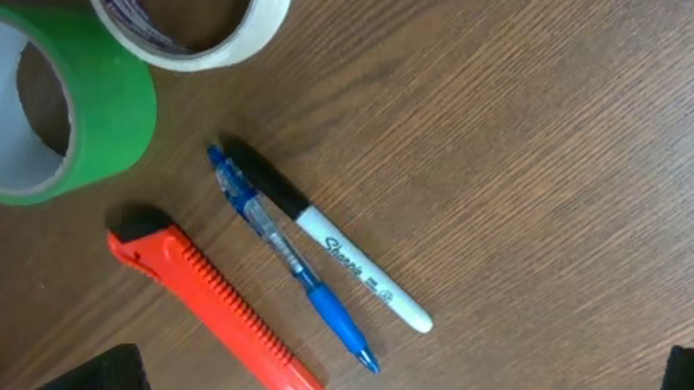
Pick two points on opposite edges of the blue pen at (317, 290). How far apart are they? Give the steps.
Physical size ≈ 14.2 cm
Endpoints: (207, 152), (378, 366)
Apparent size = sqrt((378 - 207)^2 + (366 - 152)^2) = 274 px
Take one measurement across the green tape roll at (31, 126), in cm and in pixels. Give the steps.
Physical size ≈ 8.5 cm
Endpoints: (31, 9), (31, 202)
Apparent size = 202 - 9 = 193 px
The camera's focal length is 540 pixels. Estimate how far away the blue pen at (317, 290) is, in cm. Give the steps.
Distance from the camera = focal length * physical size / apparent size = 540 * 14.2 / 274 = 28.0 cm
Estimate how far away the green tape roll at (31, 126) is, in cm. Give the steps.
Distance from the camera = focal length * physical size / apparent size = 540 * 8.5 / 193 = 23.8 cm
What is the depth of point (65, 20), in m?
0.238
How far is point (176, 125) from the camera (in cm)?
27.7
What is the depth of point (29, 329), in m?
0.333
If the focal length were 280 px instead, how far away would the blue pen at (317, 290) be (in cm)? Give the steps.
Distance from the camera = focal length * physical size / apparent size = 280 * 14.2 / 274 = 14.5 cm
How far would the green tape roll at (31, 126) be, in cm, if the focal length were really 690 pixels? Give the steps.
Distance from the camera = focal length * physical size / apparent size = 690 * 8.5 / 193 = 30.4 cm
